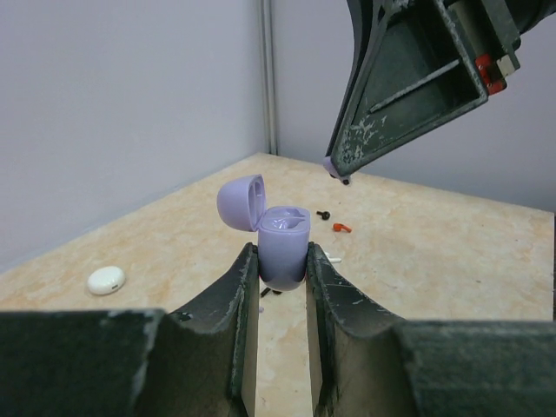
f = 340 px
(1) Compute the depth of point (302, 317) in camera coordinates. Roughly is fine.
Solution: about 0.43 m
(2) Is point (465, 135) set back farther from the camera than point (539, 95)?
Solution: yep
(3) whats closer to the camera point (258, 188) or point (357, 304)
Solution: point (357, 304)
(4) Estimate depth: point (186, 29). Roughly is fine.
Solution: about 0.70 m
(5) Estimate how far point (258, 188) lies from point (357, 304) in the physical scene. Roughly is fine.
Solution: about 0.08 m
